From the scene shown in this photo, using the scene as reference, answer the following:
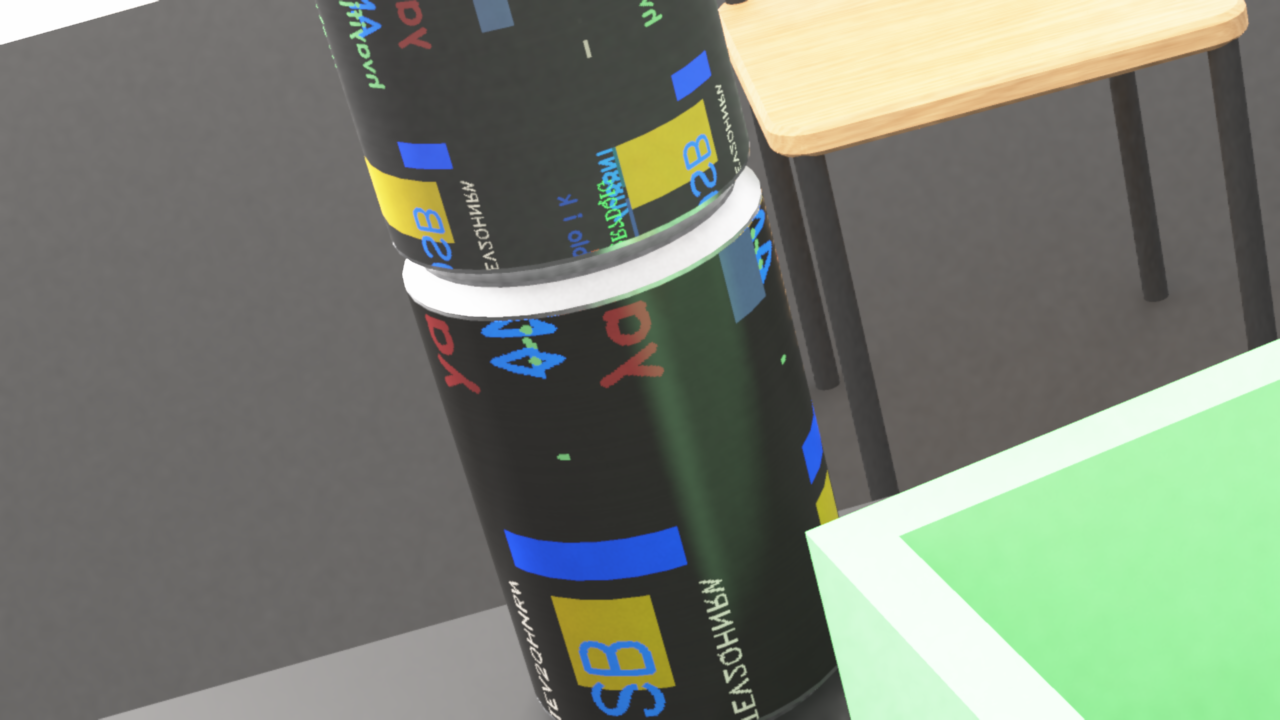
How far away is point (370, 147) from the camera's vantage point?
1.421 feet

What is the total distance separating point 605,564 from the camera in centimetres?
45.1

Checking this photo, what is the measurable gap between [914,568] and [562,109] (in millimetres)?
105

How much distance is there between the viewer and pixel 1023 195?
2868 mm

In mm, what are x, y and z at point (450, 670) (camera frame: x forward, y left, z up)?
(523, 43, -71)

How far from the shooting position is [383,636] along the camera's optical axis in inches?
90.77

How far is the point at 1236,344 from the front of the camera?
2411mm

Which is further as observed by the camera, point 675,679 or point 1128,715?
point 675,679

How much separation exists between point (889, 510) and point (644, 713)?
3.79 inches

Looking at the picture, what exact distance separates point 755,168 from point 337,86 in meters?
1.056

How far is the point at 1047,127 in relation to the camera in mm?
3039

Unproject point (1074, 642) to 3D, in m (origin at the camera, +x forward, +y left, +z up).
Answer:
(0.407, -0.078, -0.051)

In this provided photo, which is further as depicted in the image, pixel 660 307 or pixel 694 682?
pixel 694 682

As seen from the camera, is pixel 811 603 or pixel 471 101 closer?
pixel 471 101

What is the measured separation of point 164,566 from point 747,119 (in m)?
1.194

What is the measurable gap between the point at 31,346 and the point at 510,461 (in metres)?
2.897

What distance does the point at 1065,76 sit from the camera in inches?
78.58

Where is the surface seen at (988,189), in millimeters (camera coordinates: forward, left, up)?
(2910, -445, 218)

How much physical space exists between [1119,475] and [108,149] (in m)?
3.696

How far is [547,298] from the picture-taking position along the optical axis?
0.426m

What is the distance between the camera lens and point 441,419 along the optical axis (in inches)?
106.56
